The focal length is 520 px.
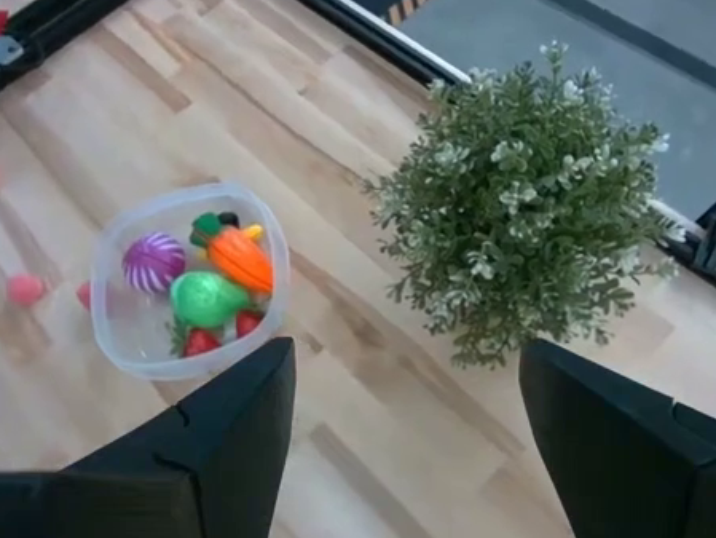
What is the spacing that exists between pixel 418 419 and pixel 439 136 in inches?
9.00

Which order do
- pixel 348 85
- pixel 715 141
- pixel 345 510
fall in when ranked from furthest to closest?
1. pixel 715 141
2. pixel 348 85
3. pixel 345 510

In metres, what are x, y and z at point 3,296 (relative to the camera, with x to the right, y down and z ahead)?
(-0.349, 0.027, 0.517)

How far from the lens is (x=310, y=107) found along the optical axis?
0.568m

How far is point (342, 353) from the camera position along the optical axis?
0.457 metres

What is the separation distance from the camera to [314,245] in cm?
50.1

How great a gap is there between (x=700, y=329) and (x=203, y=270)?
0.428 metres

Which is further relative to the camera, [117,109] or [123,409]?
[117,109]

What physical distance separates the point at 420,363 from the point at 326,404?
0.087 metres

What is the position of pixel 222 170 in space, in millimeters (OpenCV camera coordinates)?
(-142, -103, 549)

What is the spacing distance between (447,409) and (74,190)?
0.445m

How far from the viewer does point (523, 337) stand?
1.042 ft

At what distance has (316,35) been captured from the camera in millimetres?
608

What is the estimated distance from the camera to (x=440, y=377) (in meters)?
0.439

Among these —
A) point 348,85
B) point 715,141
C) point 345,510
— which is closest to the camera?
point 345,510

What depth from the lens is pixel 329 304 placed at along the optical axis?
0.476 meters

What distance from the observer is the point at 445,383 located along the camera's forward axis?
43.6 centimetres

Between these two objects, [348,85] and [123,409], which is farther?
[348,85]

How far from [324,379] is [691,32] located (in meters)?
1.873

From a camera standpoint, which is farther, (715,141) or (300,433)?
(715,141)

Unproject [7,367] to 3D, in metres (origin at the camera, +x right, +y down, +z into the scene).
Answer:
(-0.325, 0.092, 0.486)

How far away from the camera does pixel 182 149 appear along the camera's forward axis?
1.854 ft

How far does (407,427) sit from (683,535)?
1.242 ft
